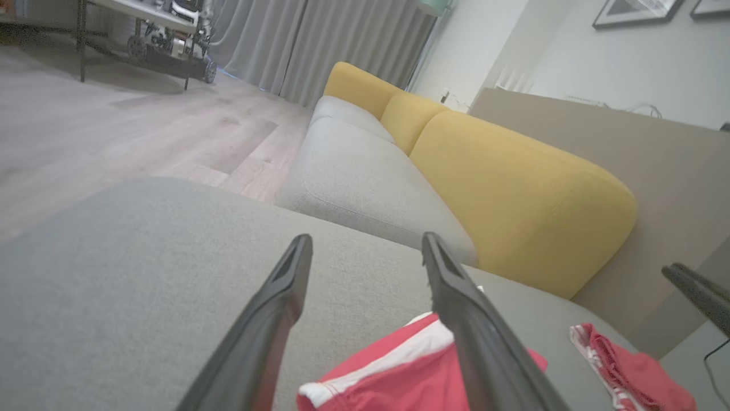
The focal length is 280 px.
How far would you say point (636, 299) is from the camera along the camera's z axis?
71.0cm

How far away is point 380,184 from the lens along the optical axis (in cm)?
83.9

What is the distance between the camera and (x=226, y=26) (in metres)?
3.18

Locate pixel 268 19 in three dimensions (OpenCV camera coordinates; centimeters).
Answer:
(-113.0, -231.8, 318.3)

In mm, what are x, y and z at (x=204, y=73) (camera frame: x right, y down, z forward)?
(-1478, -1332, 2511)

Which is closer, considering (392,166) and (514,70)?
(392,166)

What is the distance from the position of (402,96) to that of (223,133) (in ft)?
5.06

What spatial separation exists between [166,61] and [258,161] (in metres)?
1.59

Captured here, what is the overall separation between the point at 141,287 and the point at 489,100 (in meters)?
1.95

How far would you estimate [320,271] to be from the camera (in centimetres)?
36.3

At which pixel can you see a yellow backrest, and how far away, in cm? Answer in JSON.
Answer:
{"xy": [514, 188], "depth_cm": 82.2}

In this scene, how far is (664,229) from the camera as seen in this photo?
68.9 cm

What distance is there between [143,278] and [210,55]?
157.60 inches

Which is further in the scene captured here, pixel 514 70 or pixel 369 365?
pixel 514 70

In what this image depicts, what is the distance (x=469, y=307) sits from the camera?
0.07m

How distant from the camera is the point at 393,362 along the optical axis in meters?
0.23

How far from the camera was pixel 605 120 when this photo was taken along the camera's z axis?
0.94 metres

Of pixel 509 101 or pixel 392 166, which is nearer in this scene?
pixel 392 166
